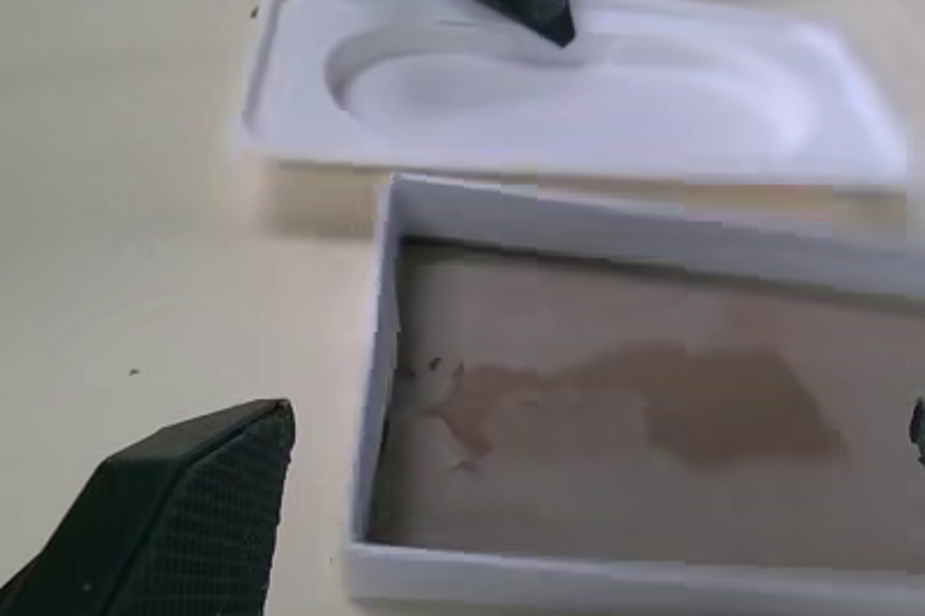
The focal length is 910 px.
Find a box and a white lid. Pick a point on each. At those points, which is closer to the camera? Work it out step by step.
Box: at (637, 409), depth ≈ 20.7 cm
White lid: at (377, 70), depth ≈ 26.7 cm
Comparison: 20.7 < 26.7
Closer to the camera: box
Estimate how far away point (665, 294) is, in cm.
22.9
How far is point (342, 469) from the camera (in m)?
0.190
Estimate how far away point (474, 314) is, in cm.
21.2
